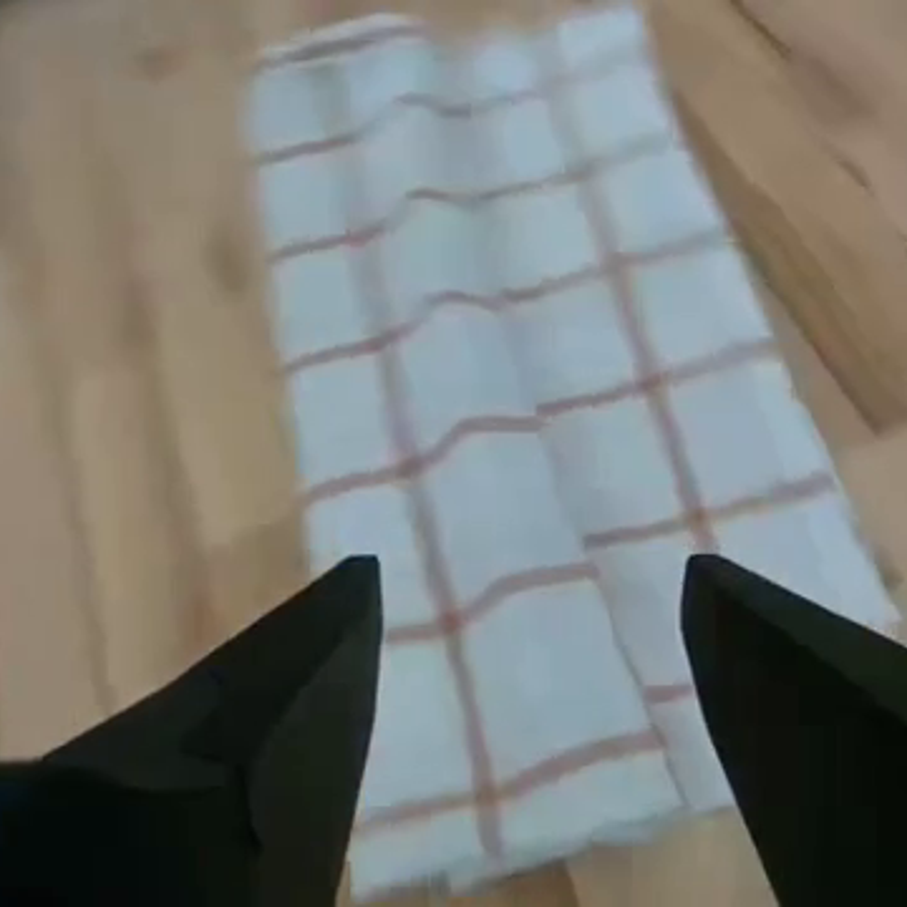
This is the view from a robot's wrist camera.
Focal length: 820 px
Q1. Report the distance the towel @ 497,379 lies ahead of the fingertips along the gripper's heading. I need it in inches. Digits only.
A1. 8.8

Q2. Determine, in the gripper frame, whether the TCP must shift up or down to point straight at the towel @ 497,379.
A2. down

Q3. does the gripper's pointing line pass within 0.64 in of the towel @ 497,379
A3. no

